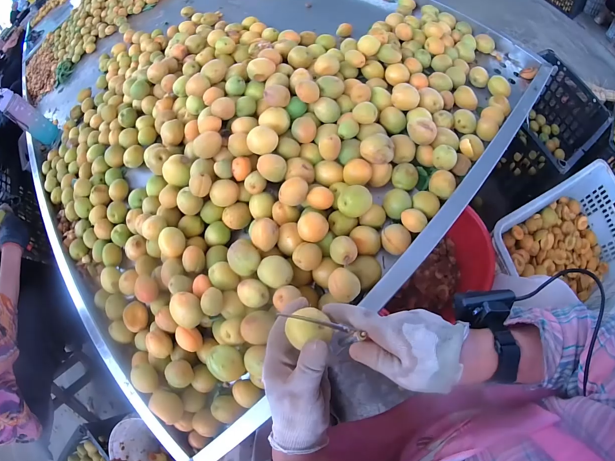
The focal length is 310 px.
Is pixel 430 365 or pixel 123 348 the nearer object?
pixel 430 365

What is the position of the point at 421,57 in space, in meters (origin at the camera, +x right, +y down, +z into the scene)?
(0.227, -0.348, 0.509)

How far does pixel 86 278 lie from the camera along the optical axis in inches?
18.49

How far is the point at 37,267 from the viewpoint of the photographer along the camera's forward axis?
888mm

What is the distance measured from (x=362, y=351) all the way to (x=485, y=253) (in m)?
0.451

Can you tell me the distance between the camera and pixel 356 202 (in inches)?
15.63

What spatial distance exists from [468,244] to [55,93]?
1455 millimetres

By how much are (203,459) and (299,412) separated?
0.224 metres

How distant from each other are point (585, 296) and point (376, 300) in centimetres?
79.9

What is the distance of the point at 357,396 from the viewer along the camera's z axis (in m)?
0.723

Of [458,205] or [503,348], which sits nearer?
[503,348]

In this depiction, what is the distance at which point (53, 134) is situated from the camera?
25.23 inches

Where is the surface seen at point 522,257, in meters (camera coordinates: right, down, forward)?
(0.572, 0.064, 0.664)

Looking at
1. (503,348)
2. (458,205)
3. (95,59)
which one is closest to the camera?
(503,348)

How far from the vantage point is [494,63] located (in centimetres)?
53.0

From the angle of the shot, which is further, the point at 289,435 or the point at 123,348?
the point at 123,348

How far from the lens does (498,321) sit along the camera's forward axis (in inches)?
10.08

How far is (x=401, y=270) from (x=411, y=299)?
34.6 cm

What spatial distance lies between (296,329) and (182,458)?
300 millimetres

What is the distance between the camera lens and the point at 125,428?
1.634 feet

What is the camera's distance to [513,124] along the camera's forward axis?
42.3 centimetres

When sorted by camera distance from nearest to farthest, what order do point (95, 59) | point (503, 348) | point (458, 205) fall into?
1. point (503, 348)
2. point (458, 205)
3. point (95, 59)

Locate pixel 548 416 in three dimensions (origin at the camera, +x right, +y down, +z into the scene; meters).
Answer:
(0.239, 0.179, 0.185)
